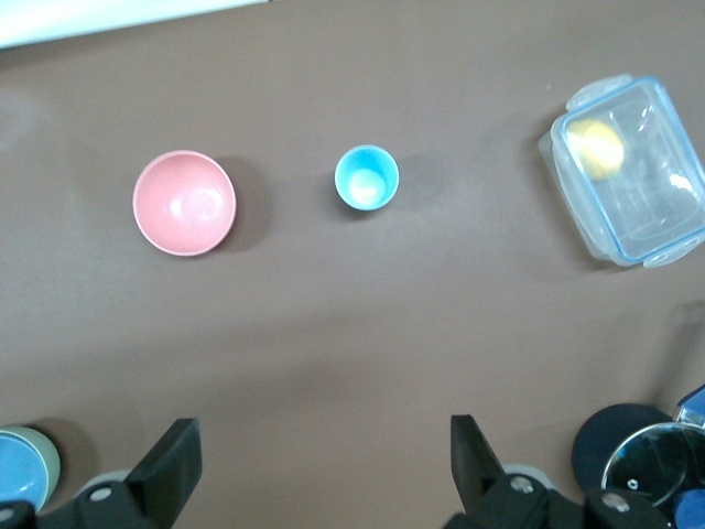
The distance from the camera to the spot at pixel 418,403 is 60.1 centimetres.
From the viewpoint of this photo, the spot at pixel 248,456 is 61.1 centimetres away.
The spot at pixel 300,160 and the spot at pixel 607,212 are 40.9 centimetres apart.
